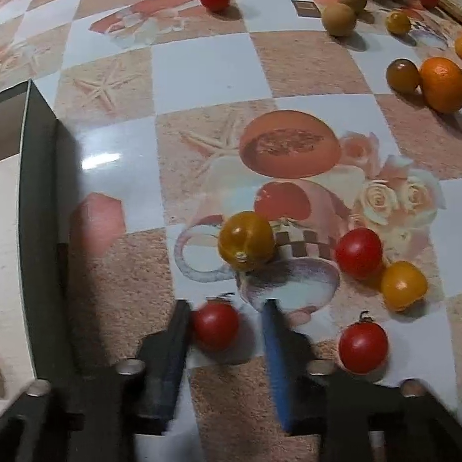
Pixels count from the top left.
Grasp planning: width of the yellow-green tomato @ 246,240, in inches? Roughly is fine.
1 inch
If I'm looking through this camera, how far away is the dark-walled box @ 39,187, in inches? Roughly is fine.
5 inches
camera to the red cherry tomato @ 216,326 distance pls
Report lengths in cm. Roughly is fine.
11 centimetres
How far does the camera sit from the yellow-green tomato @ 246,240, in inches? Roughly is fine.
5 inches
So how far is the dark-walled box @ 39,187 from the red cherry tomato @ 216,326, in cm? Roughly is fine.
10 centimetres
